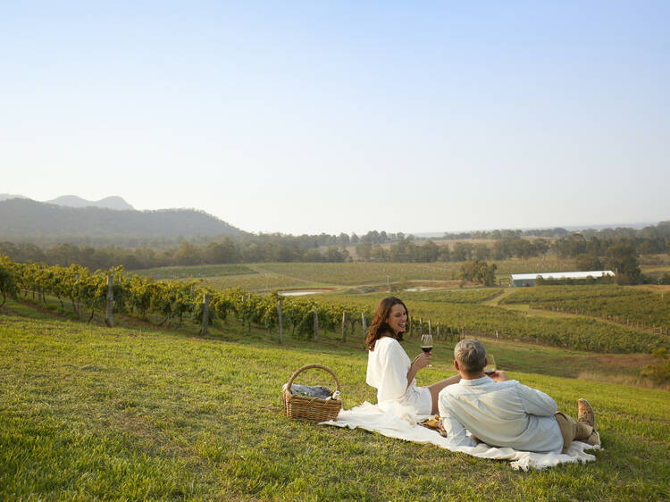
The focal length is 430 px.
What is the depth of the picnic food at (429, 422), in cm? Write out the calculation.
Edges: (419, 422), (440, 422)
Physical span ~ 20.9 cm
Apparent span = 440 - 419 = 21 px
Distance from the camera = focal length * physical span / apparent span = 430 * 20.9 / 21 = 428.0 cm
